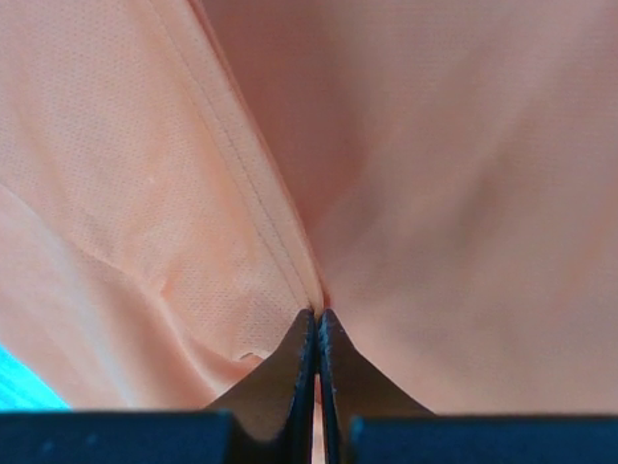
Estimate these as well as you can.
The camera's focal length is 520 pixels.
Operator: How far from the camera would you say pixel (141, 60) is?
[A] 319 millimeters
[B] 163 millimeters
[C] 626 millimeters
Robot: [B]
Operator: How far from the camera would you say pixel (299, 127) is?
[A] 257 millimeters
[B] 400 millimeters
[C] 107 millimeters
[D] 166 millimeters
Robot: [D]
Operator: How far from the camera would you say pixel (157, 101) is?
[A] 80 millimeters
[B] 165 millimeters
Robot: [B]
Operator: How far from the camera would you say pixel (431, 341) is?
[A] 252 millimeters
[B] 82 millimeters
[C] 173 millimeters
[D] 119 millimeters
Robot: [C]
